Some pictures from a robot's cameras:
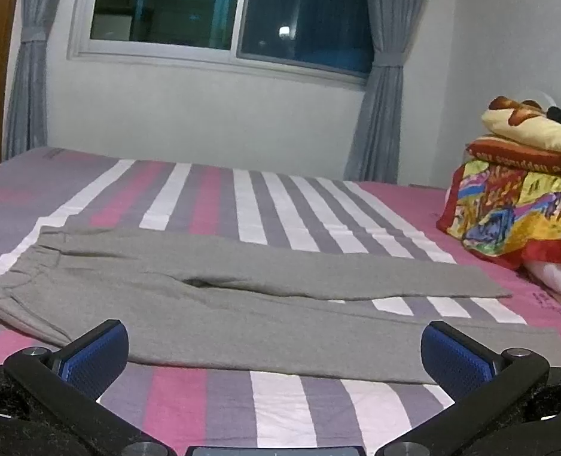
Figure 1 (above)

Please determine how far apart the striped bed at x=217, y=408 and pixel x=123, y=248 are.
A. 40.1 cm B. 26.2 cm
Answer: A. 40.1 cm
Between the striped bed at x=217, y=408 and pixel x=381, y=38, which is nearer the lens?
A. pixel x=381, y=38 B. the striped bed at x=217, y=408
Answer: B. the striped bed at x=217, y=408
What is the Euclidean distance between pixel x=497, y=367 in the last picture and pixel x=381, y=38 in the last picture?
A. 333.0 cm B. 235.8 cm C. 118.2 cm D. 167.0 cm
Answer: B. 235.8 cm
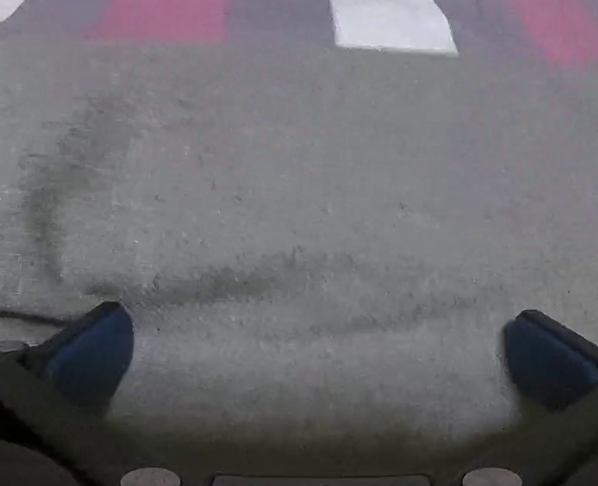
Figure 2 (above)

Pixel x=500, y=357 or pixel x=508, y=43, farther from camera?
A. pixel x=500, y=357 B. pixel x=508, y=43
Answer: B. pixel x=508, y=43
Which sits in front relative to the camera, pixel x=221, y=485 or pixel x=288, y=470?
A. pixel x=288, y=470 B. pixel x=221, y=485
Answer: B. pixel x=221, y=485
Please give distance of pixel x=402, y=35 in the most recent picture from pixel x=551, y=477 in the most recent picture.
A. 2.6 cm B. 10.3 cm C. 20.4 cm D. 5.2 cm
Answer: C. 20.4 cm
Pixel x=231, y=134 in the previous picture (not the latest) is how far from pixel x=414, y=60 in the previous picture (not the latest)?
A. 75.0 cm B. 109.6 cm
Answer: B. 109.6 cm
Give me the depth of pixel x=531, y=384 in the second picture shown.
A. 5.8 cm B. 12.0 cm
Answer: B. 12.0 cm
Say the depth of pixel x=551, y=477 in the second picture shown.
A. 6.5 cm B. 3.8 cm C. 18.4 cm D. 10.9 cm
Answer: A. 6.5 cm
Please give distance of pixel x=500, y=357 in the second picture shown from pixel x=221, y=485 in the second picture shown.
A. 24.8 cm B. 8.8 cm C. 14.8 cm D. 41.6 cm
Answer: B. 8.8 cm
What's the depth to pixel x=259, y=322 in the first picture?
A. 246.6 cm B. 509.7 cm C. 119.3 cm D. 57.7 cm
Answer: D. 57.7 cm
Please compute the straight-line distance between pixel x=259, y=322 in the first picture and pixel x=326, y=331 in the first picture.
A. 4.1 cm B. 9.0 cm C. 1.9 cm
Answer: B. 9.0 cm
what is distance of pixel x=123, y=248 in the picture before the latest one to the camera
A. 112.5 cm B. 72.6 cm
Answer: B. 72.6 cm
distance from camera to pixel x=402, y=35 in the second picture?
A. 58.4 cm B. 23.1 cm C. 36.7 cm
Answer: B. 23.1 cm
